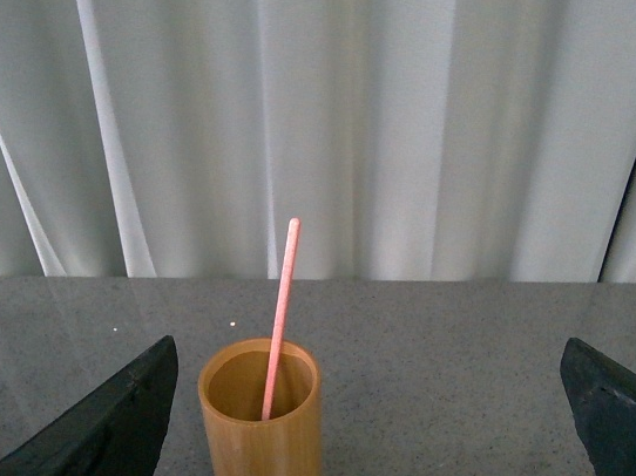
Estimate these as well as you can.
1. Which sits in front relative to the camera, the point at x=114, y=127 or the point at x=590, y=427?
point at x=590, y=427
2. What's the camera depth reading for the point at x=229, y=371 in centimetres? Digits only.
33.0
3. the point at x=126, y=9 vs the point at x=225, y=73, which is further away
point at x=225, y=73
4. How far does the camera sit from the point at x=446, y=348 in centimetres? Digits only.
51.9
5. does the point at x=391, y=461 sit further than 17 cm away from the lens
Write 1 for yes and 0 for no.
1
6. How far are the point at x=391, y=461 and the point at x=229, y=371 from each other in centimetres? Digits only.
17.3
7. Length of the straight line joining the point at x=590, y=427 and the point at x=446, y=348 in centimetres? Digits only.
44.8
